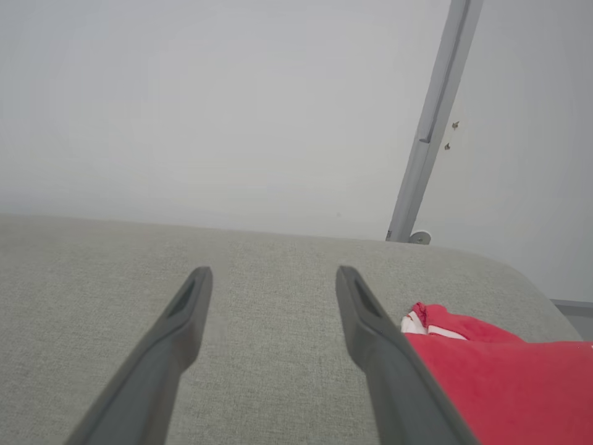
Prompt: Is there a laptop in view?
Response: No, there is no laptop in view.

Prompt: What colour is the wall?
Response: White or pale grey.

Prompt: Need the farther of point (485,75) and point (124,389) from the camera.
Response: That's point (485,75).

Prompt: Is the camera closer to point (335,428) than to point (175,243)? Yes or no?
Response: Yes

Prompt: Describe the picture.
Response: Two dark gripper fingers reach over a grey-beige surface with red fabric at the lower right, in front of a pale wall with a grey metal post.

Prompt: Which is at a greater distance from the camera, point (407,358) or the garment @ (514,382)?
Response: The garment @ (514,382), I'd say.

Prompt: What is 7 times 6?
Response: 7 times 6 is 42.

